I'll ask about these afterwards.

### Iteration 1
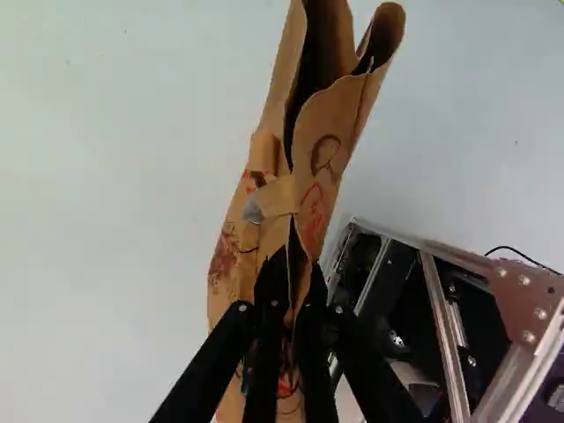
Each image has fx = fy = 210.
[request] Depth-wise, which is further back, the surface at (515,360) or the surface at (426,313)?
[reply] My answer is the surface at (426,313).
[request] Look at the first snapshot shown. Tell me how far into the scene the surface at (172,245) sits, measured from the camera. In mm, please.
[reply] 698mm or so.

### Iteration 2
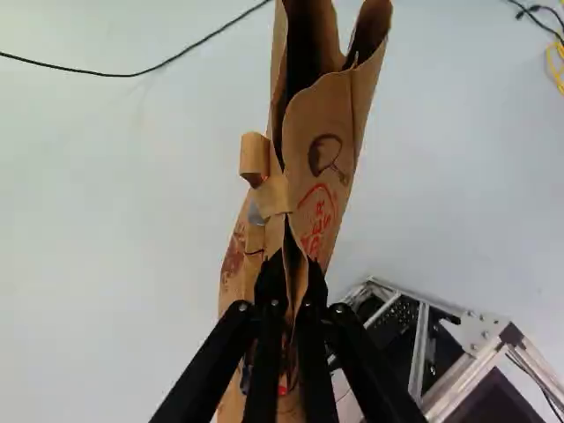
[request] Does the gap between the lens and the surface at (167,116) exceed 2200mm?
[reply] No.
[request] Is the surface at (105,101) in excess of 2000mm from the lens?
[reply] No.
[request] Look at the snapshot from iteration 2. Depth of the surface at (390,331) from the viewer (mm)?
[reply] Looks like 443mm.
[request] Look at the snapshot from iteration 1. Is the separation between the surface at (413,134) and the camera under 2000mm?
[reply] Yes.
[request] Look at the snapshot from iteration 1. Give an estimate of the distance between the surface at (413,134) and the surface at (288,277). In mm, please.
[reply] Around 744mm, point to point.
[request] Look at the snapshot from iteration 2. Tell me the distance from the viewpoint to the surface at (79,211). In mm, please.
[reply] It's roughly 888mm from the lens.
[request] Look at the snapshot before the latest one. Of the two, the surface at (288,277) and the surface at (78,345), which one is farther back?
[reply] The surface at (78,345) sits farther back.
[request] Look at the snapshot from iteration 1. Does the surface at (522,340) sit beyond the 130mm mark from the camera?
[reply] Yes.
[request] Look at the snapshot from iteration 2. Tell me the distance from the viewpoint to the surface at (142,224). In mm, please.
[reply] Estimated at 872mm.
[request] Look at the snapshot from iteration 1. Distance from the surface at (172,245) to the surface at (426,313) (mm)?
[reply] Roughly 712mm.
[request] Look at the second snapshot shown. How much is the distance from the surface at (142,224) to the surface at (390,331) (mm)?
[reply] Somewhere around 959mm.
